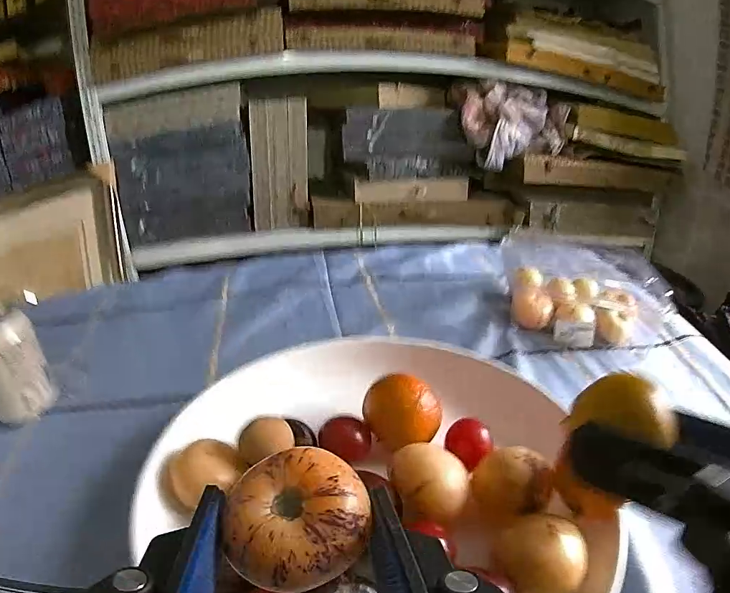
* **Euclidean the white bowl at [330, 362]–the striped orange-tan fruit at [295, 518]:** 21.2 cm
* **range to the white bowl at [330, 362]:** 30.5 cm
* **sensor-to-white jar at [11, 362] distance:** 25.3 cm
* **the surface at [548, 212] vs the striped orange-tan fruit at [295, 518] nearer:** the striped orange-tan fruit at [295, 518]
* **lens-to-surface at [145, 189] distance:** 114.3 cm
